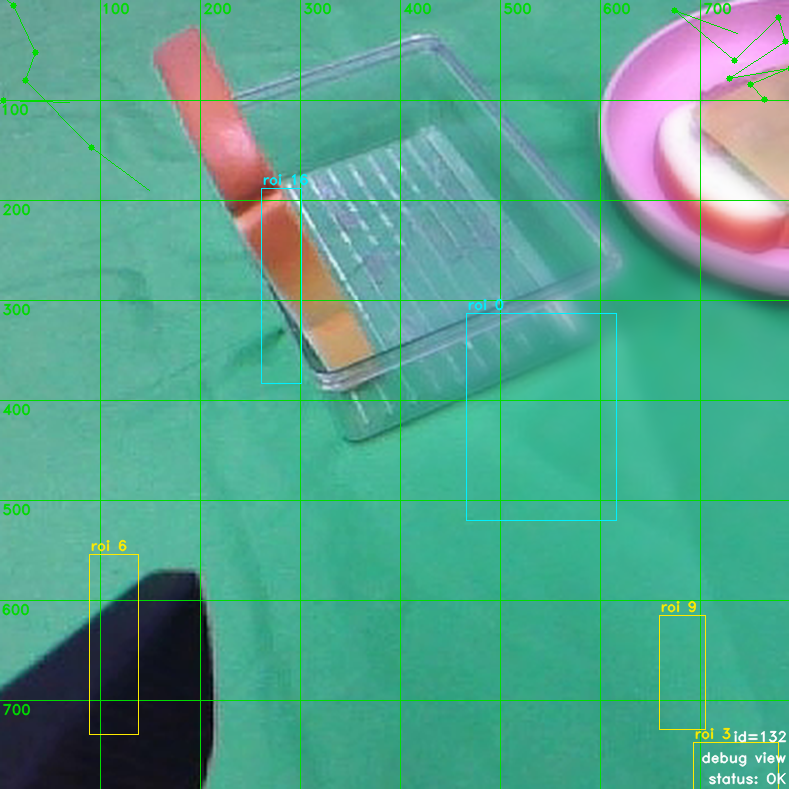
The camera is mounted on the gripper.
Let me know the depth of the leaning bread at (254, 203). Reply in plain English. Somewhere near 15.1 in.
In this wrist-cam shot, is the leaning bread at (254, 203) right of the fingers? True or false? False.
